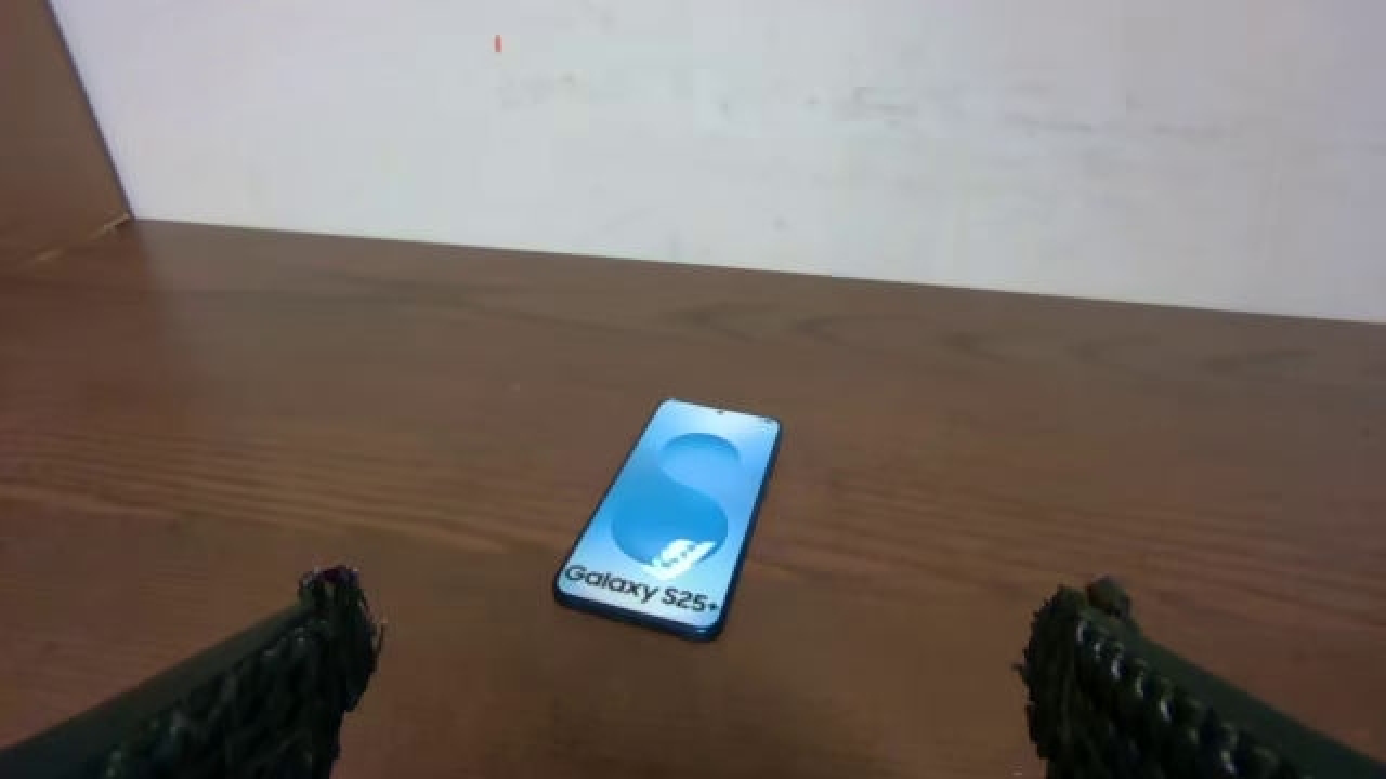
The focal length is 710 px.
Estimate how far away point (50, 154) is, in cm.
55.4
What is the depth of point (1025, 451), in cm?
41.1
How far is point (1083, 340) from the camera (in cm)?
53.5
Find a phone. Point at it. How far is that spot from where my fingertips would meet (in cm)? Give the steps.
Where the fingertips would meet: at (691, 638), depth ≈ 9.5 cm
Phone: at (652, 565), depth ≈ 30.9 cm
Forward = object depth − fingertip depth = 30.9 − 9.5 = 21.4 cm
Right of the fingertips ≈ -1.9 cm
Down from the fingertips ≈ 4.3 cm
Total distance = √(forward² + right² + down²) = √(21.4² + (-1.9)² + 4.3²) = 21.9 cm
